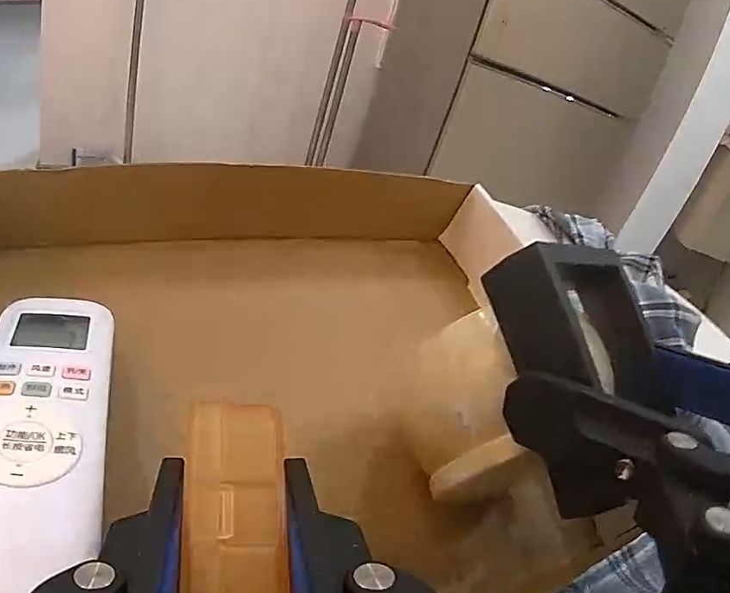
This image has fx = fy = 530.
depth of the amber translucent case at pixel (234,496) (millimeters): 93
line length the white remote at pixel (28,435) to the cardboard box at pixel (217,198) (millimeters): 131
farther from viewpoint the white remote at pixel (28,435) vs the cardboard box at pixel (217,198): cardboard box
